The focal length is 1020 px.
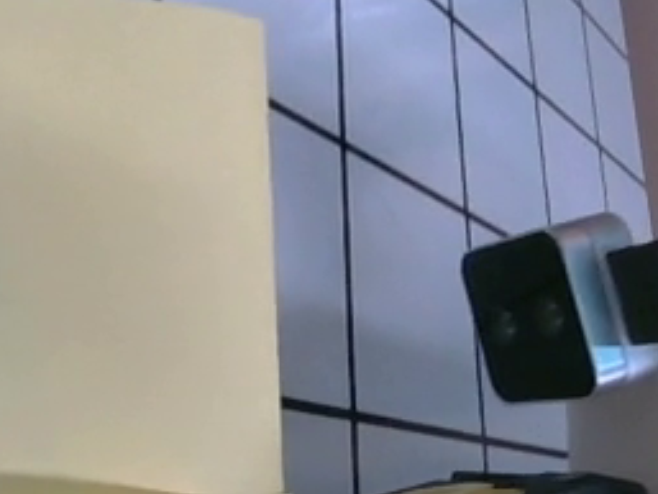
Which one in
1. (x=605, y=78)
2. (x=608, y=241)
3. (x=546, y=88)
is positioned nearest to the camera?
(x=608, y=241)

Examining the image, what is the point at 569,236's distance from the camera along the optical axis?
23.9cm

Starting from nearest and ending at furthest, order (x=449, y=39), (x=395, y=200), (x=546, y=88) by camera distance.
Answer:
(x=395, y=200) → (x=449, y=39) → (x=546, y=88)

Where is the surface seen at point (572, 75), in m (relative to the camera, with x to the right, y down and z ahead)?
(0.151, -0.107, 0.628)

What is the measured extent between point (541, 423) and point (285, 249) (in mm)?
206

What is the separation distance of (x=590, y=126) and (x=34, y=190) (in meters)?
0.504

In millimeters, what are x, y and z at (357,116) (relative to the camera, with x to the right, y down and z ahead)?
(11, -50, 390)

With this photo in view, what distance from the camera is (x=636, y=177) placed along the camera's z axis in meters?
0.707

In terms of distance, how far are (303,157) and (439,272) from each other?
9.7 centimetres

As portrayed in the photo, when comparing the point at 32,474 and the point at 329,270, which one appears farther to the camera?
the point at 329,270

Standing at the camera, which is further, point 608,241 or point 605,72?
point 605,72

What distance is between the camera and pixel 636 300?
0.233m

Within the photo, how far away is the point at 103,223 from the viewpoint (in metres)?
0.194

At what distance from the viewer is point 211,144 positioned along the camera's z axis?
207 mm

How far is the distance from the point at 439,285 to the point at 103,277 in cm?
24.2

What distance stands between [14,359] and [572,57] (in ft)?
1.698

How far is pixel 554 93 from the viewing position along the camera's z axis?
1.944 feet

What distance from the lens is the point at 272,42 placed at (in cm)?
34.9

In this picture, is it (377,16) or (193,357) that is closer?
(193,357)

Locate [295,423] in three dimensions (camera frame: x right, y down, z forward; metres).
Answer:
(-0.010, 0.055, 0.318)

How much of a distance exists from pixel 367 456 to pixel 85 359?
17.6 cm

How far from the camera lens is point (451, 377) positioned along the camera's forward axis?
1.349 ft

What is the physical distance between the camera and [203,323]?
0.203m
